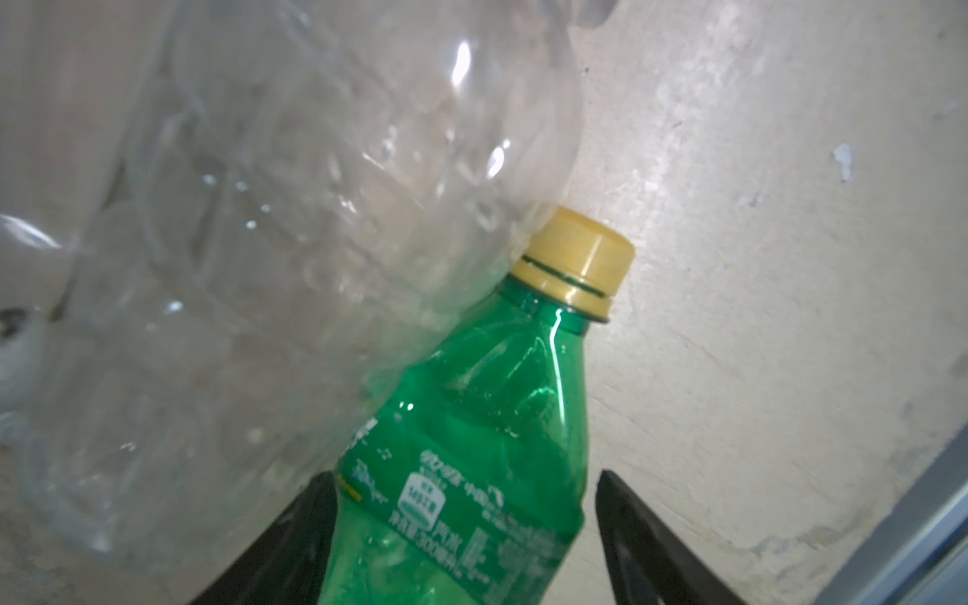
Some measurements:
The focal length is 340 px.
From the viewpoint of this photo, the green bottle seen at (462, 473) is 8.2 cm away.
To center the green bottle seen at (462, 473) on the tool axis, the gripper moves 0.0 cm left and 1.4 cm up.
